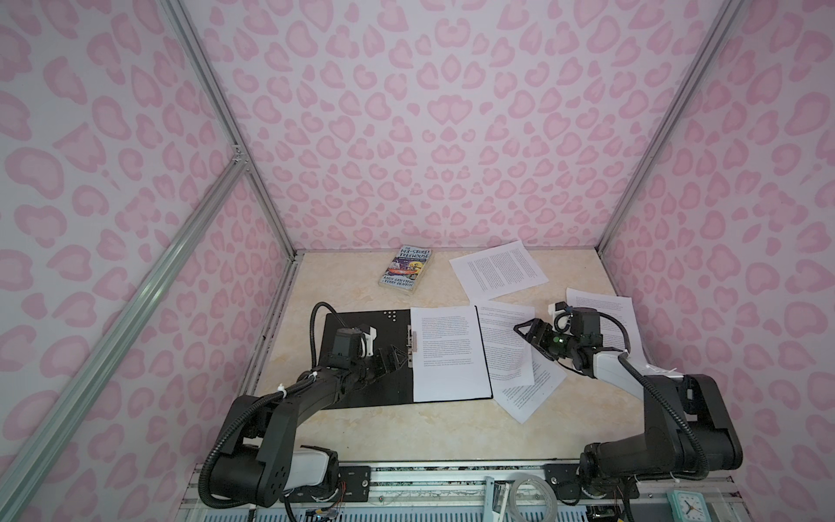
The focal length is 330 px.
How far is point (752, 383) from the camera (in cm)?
70.4
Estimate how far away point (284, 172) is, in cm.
101.9
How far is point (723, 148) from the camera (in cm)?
76.5
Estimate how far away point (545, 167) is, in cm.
102.2
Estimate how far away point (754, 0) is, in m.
0.68
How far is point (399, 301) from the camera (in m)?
1.09
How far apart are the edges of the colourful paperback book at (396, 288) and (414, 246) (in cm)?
18.6
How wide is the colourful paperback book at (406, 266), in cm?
13.9
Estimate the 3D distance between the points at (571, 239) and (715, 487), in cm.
81.3
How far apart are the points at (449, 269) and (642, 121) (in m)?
0.71
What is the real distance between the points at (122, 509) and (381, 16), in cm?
112.4
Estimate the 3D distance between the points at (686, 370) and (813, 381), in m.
0.30
